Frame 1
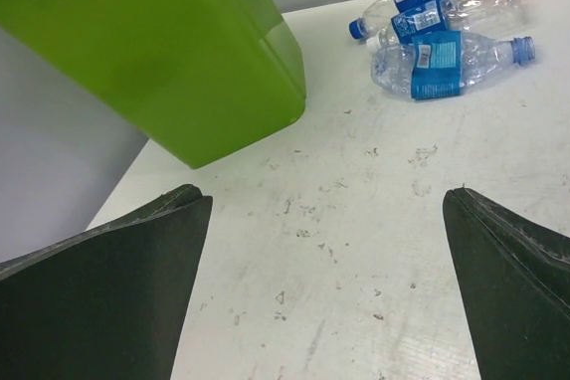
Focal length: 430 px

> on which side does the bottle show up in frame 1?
right
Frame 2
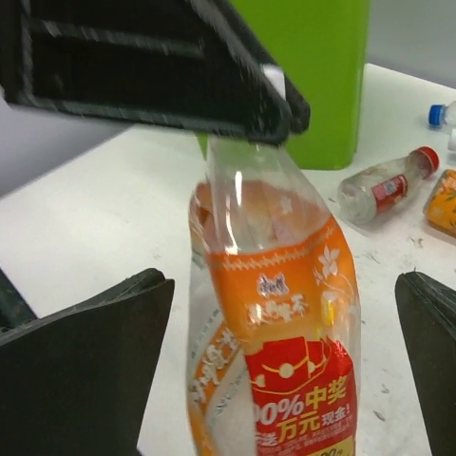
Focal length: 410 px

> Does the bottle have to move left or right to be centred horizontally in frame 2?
left
